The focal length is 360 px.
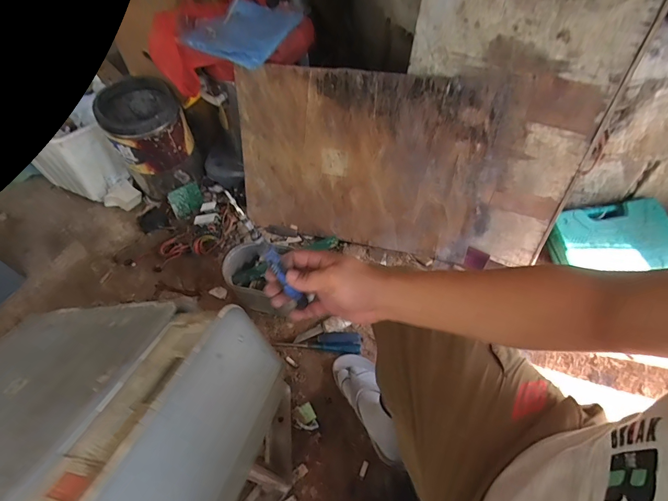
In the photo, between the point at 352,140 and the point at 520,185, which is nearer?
the point at 520,185

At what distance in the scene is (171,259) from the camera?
45.11 inches

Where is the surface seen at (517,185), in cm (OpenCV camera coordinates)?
(47.3, -16.8, 93.3)

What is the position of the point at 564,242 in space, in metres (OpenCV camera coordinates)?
(0.656, -0.022, 1.030)

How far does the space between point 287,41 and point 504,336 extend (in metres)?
1.049

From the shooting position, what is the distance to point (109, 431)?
0.992 ft

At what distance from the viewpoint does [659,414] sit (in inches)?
8.63

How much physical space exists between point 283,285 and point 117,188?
1188 mm

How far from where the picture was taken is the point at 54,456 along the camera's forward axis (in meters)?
0.295

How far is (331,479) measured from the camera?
80.8 cm

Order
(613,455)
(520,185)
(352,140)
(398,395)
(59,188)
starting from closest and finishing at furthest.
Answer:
(613,455) → (398,395) → (520,185) → (352,140) → (59,188)

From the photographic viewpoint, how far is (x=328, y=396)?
91.4 centimetres

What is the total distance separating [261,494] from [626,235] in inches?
45.75

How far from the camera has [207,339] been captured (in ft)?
1.155

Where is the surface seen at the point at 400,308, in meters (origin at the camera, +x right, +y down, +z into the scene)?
(0.069, 0.061, 0.379)

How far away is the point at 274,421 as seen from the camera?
0.862 metres

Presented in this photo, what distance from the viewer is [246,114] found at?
1.072 meters

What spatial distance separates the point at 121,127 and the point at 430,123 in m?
0.880

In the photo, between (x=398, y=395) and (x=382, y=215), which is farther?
(x=382, y=215)

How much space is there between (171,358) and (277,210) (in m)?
0.886

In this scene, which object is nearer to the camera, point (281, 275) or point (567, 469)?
point (567, 469)

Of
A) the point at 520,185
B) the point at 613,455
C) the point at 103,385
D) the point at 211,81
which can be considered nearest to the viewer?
the point at 613,455

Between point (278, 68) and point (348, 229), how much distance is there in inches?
19.92
